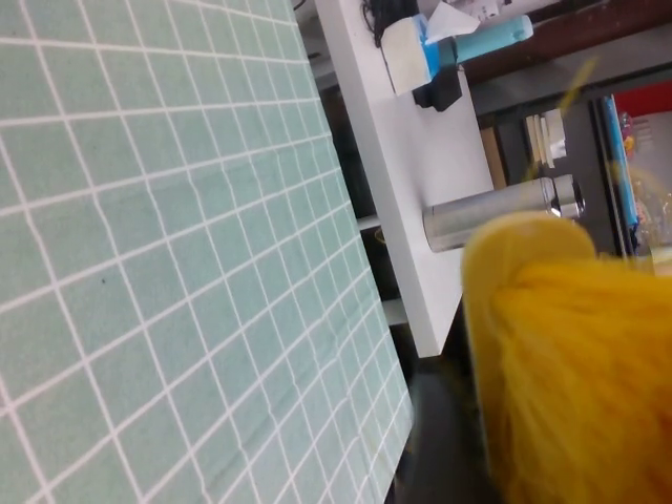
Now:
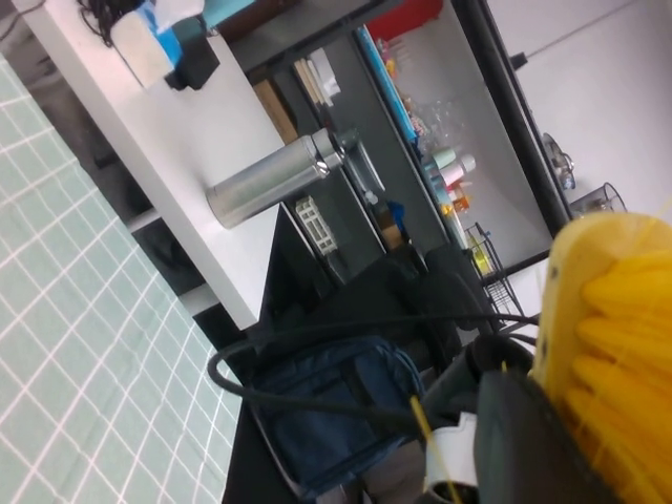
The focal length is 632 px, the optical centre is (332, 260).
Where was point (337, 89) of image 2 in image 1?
[563, 153]
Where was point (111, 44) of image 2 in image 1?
[379, 45]
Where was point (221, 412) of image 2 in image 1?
[391, 431]
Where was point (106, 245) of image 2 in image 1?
[335, 223]
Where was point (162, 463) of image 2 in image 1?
[333, 459]
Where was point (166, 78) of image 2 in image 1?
[415, 92]
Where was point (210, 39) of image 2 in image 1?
[458, 71]
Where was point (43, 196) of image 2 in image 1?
[298, 158]
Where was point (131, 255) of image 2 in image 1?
[353, 242]
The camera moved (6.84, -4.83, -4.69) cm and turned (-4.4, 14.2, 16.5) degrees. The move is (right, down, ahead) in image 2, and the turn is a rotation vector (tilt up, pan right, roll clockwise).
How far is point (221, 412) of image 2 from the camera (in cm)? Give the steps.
In image 1: (391, 431)
Lens distortion: small
Corrected for the turn = (391, 431) rotated by (4.4, -14.2, -16.5) degrees = (275, 379)
Parallax in x = 275 - 221 = 54 px
Pixels from centre = 275 - 332 = -57 px
Depth = (focal length * move right - pixels from centre * move ahead) / parallax = (632 * 6.84 - (-57) * (-4.69)) / 54 = (4322.88 - 267.33) / 54 = 4055.55 / 54 = 75.1 cm
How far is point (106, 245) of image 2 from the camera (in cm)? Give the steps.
In image 1: (335, 223)
Lens distortion: small
Corrected for the turn = (335, 223) rotated by (4.4, -14.2, -16.5) degrees = (158, 196)
Parallax in x = 158 - 106 = 52 px
Pixels from centre = 158 - 332 = -174 px
Depth = (focal length * move right - pixels from centre * move ahead) / parallax = (632 * 6.84 - (-174) * (-4.69)) / 52 = (4322.88 - 816.06) / 52 = 3506.82 / 52 = 67.4 cm
